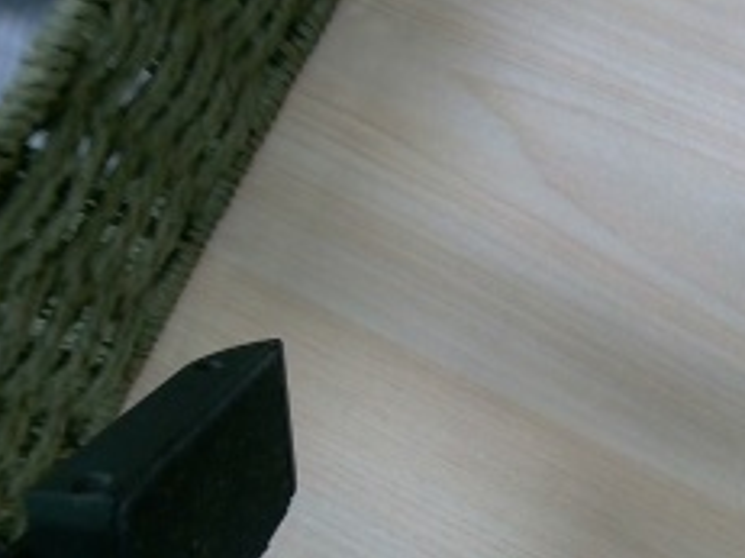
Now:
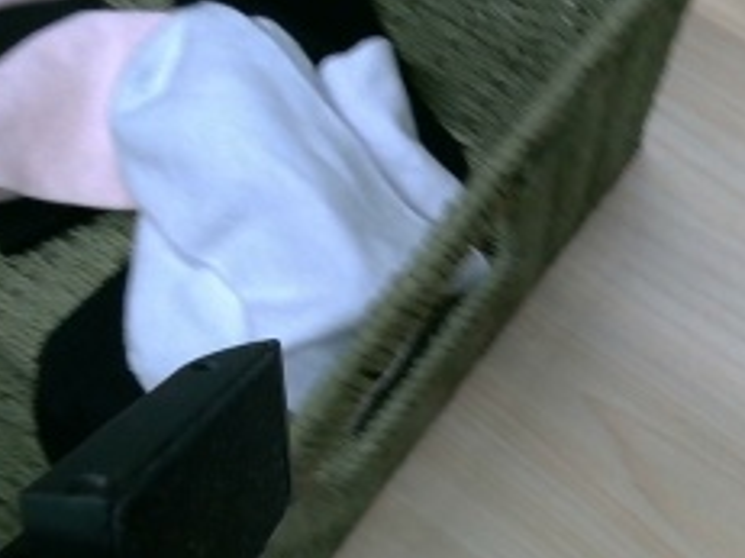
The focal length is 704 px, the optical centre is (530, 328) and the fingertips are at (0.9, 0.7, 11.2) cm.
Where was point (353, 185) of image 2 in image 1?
out of view
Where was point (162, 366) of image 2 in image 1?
out of view
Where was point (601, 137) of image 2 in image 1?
out of view
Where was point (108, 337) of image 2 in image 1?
out of view
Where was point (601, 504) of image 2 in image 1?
[499, 215]
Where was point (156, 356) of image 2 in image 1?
out of view
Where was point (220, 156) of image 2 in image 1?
out of view
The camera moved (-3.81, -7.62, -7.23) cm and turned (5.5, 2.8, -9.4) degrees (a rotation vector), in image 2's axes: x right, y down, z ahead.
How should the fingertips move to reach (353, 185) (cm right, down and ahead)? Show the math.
In image 1: out of view, so can't triangulate
Estimated depth: about 22.6 cm
Right of the camera = (x - centre x) * depth / focal length = (353 - 530) * 22.6 / 704 = -5.7 cm
Down from the camera = (y - centre y) * depth / focal length = (185 - 328) * 22.6 / 704 = -4.6 cm
Offset = (right, down, depth) - fingertips = (-5.7, -4.6, 22.6) - (0.9, 0.7, 11.2) = (-6.6, -5.3, 11.4) cm
Between the fingers? no
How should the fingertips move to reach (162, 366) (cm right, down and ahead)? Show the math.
In image 1: out of view, so can't triangulate
Estimated depth: about 22.6 cm
Right of the camera = (x - centre x) * depth / focal length = (162 - 530) * 22.6 / 704 = -11.8 cm
Down from the camera = (y - centre y) * depth / focal length = (366 - 328) * 22.6 / 704 = 1.2 cm
Offset = (right, down, depth) - fingertips = (-11.8, 1.2, 22.6) - (0.9, 0.7, 11.2) = (-12.7, 0.5, 11.4) cm
Between the fingers? no
